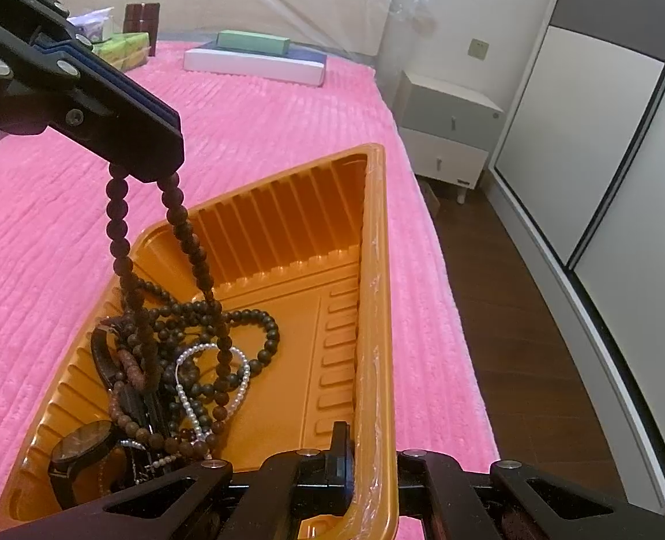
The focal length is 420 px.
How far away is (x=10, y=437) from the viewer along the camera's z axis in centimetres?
20.7

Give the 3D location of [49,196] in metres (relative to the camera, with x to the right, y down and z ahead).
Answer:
(-0.340, -0.100, 0.435)

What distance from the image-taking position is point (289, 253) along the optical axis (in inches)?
12.43

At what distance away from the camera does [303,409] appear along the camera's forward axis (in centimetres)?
20.0

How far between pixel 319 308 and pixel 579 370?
1.21 m

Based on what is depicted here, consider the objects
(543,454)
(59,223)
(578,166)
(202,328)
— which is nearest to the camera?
(202,328)

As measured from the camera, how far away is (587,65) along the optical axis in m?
1.31

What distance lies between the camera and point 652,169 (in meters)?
0.99

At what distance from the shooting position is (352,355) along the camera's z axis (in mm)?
216

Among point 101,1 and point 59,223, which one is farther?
point 101,1

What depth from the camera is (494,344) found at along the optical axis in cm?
118.8

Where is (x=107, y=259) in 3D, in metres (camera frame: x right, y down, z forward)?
(-0.209, -0.015, 0.364)

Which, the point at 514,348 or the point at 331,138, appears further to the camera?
the point at 514,348

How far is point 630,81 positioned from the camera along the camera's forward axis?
106.9 centimetres

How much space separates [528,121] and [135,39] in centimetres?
159.4

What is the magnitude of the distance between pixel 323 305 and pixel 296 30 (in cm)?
175.1

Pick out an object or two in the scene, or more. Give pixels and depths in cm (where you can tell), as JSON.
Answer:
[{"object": "orange ridged tray", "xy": [353, 253]}, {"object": "white pearl strand", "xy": [189, 409]}, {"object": "black wristwatch", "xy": [83, 444], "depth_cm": 16.4}, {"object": "dark beaded necklace", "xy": [120, 231]}]

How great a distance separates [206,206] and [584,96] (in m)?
1.56
